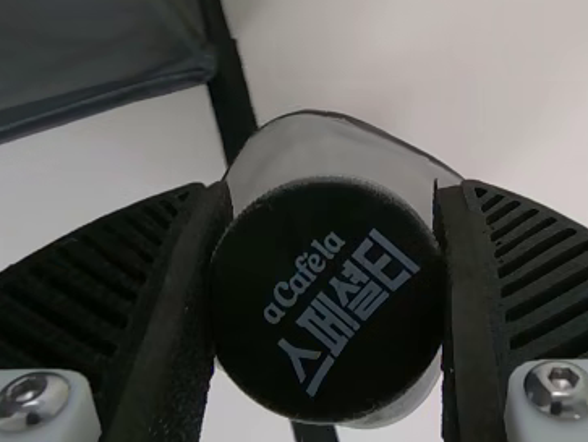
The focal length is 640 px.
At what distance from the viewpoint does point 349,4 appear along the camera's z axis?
1.004 ft

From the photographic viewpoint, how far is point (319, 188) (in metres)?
0.093

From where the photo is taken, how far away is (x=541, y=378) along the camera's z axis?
0.206ft

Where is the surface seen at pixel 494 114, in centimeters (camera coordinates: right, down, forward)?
(9.7, -5.2, 29.7)

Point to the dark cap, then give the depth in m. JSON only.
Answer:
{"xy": [326, 295], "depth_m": 0.096}

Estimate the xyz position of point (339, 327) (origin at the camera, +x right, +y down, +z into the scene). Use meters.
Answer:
(0.007, 0.016, 0.097)

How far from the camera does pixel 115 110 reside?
0.312 metres

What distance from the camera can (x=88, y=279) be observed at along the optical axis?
93 millimetres

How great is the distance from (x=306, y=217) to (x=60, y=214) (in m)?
0.242

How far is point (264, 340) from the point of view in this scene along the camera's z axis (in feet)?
0.327

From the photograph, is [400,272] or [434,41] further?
[434,41]

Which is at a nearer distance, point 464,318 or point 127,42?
point 464,318

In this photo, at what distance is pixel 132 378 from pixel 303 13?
26.0 cm

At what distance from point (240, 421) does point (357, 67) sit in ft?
0.564

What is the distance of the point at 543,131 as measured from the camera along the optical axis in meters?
0.294

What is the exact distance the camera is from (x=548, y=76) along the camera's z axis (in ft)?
0.970

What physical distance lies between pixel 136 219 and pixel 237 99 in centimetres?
20.9
